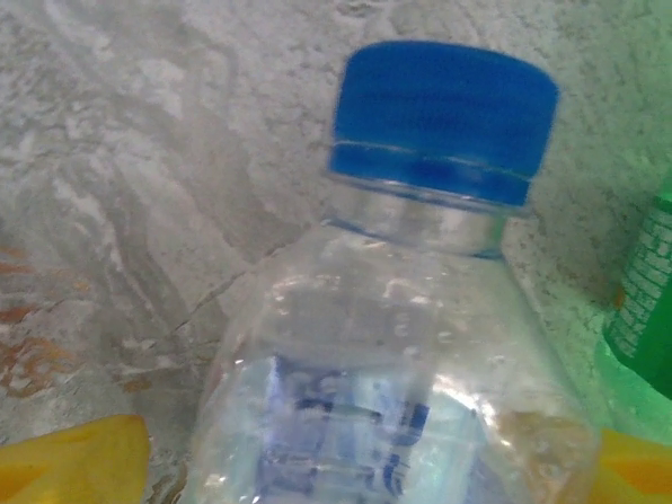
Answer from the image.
How should the TCP move, along its own three axes, to reach the blue-labelled bottle at (387,400)? Use a full sentence.
The TCP reaches the blue-labelled bottle at (387,400) after a tool-frame translation of 1.2 centimetres to the right, 1.3 centimetres up and 0.4 centimetres back.
What's the lateral misalignment of the green bottle at (633,355) relative to the jaws? Use a full sentence.
The arm's lateral step to align the jaws with the green bottle at (633,355) is 6.0 centimetres to the right.
Say whether I should move up or down, in my camera's view, to point at the green bottle at (633,355). Use a full sentence.
To aim directly at the green bottle at (633,355), the end effector must shift, in its own camera frame, up.
Estimate the distance from the camera to the green bottle at (633,355). Use a full sentence.
Measured from the camera, the green bottle at (633,355) is 8.5 centimetres away.
